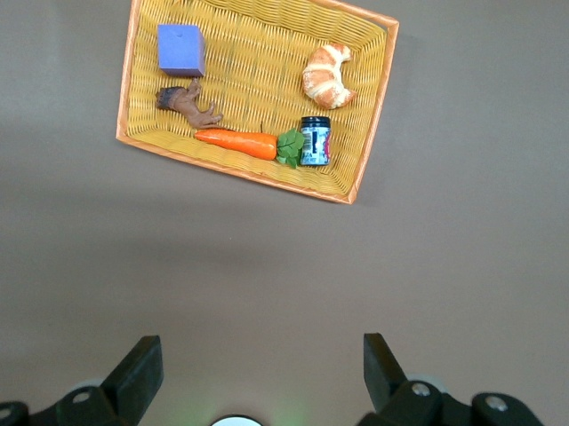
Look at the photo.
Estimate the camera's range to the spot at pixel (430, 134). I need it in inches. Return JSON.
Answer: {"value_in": 23.5}
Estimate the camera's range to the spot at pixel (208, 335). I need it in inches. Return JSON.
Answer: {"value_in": 25.5}
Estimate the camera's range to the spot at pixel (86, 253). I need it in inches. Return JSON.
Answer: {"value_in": 24.4}
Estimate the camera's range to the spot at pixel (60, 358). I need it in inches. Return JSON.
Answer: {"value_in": 25.7}
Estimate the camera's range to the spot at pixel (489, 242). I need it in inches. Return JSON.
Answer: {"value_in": 24.8}
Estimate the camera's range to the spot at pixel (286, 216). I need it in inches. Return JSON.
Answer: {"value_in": 24.2}
